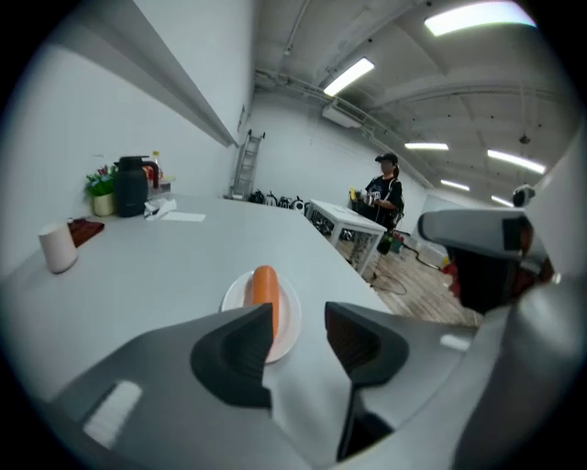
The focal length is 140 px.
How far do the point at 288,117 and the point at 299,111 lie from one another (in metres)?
0.327

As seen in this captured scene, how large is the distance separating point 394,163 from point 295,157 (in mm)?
2420

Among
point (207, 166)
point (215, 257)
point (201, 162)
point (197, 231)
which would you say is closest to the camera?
point (215, 257)

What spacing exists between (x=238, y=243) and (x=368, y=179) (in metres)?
4.457

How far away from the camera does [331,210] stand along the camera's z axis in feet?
4.102

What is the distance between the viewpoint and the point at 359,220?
1.150 metres

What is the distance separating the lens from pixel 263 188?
313.2 cm

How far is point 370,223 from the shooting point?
3.909 feet

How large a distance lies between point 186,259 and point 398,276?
2.842 meters

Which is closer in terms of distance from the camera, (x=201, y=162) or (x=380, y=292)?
(x=201, y=162)

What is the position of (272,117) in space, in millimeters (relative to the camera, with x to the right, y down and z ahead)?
(-518, -2717, 2580)

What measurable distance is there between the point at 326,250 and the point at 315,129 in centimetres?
364.2

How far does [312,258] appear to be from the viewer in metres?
0.405

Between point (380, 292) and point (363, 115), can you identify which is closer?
point (380, 292)

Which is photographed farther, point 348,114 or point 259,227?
point 348,114

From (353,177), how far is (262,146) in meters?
2.562

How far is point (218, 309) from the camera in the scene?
7.35 inches

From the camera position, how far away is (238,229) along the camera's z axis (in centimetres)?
45.4

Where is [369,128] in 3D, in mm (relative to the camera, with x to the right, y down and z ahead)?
(1935, -2831, 2846)

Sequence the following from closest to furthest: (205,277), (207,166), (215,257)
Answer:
(205,277)
(215,257)
(207,166)

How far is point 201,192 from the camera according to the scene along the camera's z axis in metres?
1.437

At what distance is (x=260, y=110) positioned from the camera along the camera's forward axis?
2.450 m

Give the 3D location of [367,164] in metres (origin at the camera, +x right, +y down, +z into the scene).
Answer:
(2.122, -2.097, 3.570)
